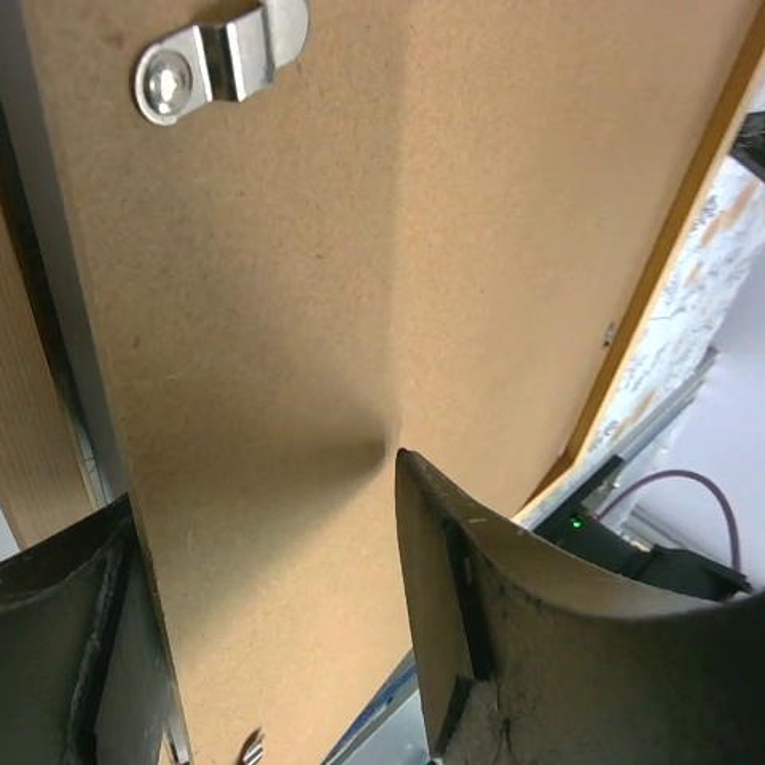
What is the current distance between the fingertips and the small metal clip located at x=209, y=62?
~0.10 m
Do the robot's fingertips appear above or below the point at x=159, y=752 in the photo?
above
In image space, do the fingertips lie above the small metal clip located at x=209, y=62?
no
